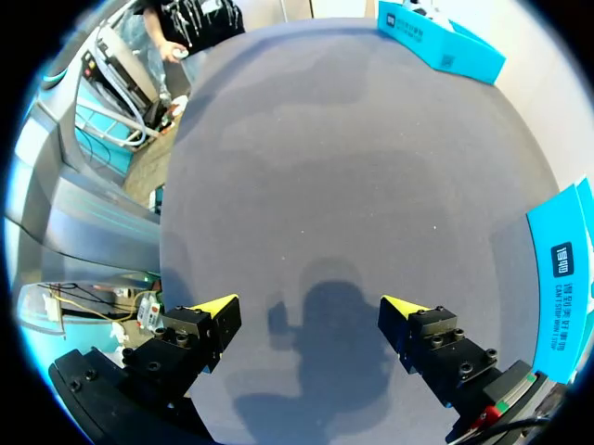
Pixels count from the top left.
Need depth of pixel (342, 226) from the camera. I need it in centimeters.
Roughly 22.6 cm from the viewpoint.
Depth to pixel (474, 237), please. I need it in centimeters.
That's 19.9 cm.
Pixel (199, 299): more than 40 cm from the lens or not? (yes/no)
no
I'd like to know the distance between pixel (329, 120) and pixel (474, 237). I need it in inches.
About 10.9 in, straight-line.
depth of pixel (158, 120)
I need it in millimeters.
Estimated at 1417 mm.
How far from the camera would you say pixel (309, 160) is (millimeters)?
Close to 255 mm.
